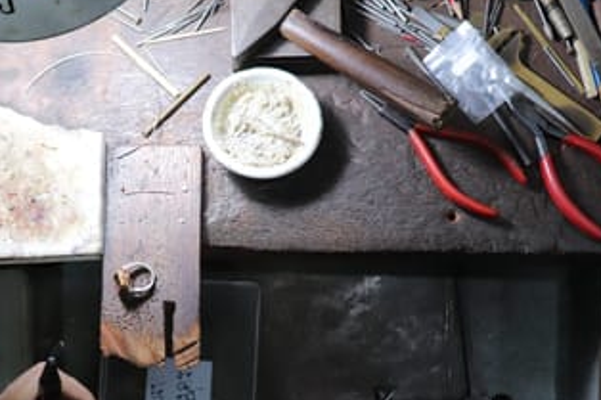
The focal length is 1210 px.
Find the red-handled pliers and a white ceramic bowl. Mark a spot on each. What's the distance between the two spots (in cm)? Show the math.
Red-handled pliers: pixel (435, 165), depth: about 87.5 cm
White ceramic bowl: pixel (263, 123), depth: about 87.7 cm
Offset in the image plane: about 12.8 cm
Depth offset = 87.7 - 87.5 = 0.2 cm
Total distance = sqrt(offset in the image plane^2 + depth offset^2) = sqrt(12.8^2 + 0.2^2) = 12.8 cm
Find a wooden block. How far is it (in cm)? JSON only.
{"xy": [157, 245], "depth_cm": 87.2}
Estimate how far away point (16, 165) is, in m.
0.887
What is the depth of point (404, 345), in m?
1.001
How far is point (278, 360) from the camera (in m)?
1.014
